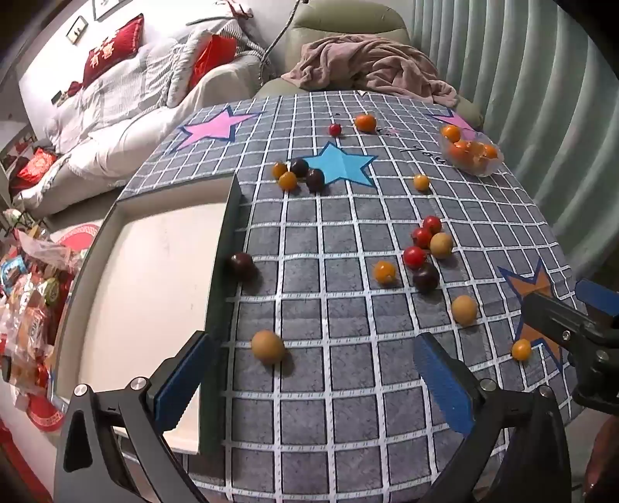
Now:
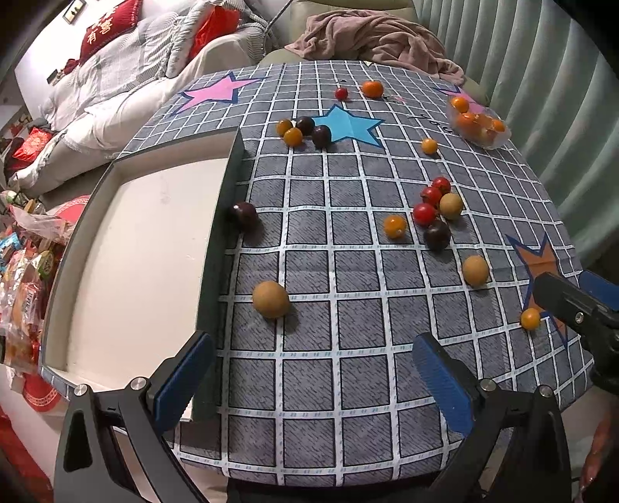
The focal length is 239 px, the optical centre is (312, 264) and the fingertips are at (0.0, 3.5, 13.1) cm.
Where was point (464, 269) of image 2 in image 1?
[453, 308]
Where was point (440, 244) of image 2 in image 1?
[429, 287]
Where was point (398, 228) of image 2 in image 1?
[388, 275]
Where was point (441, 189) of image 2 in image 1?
[431, 229]
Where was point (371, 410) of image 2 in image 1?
[362, 444]
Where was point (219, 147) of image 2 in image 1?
[217, 193]
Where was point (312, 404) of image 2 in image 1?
[307, 438]
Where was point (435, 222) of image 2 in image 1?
[424, 264]
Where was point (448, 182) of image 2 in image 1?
[439, 220]
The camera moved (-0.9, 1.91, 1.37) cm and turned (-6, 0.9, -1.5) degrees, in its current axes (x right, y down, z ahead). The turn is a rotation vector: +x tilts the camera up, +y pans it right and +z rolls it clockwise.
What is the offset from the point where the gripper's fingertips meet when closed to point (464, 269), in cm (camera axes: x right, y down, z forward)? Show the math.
Match in image 1: (453, 308)
Lens distortion: too large to triangulate
Estimated depth ~ 17.3 cm
Right of the camera ~ 12.9 cm
Down from the camera ~ 0.4 cm
Offset = (right, down, depth) - fingertips = (12.9, 0.4, 17.3) - (0.0, 3.5, 13.1) = (12.9, -3.1, 4.2) cm
Between the fingers? no
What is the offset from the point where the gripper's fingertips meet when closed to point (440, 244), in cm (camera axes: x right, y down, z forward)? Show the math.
Match in image 1: (429, 287)
Lens distortion: too large to triangulate
Estimated depth ~ 18.5 cm
Right of the camera ~ 11.1 cm
Down from the camera ~ -1.7 cm
Offset = (right, down, depth) - fingertips = (11.1, -1.7, 18.5) - (0.0, 3.5, 13.1) = (11.1, -5.2, 5.4) cm
Between the fingers? no
